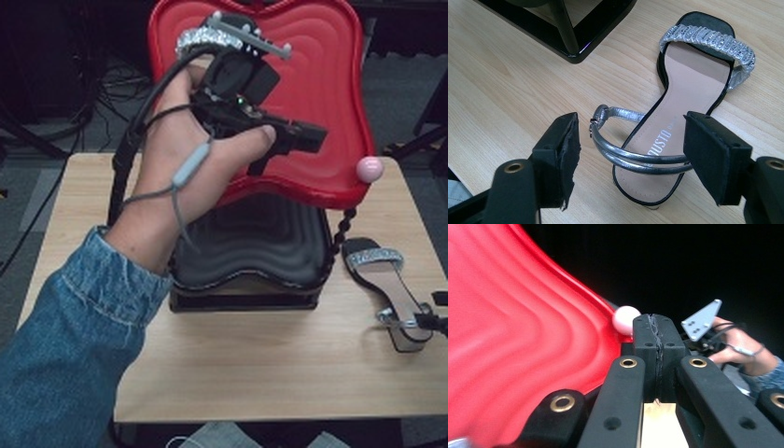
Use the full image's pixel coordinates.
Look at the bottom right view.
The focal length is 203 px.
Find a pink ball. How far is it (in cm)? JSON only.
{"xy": [626, 319], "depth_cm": 21.1}
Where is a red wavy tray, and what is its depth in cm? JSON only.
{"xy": [507, 341], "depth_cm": 16.8}
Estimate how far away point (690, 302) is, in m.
0.901
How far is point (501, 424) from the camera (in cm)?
14.1
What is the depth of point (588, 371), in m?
0.196
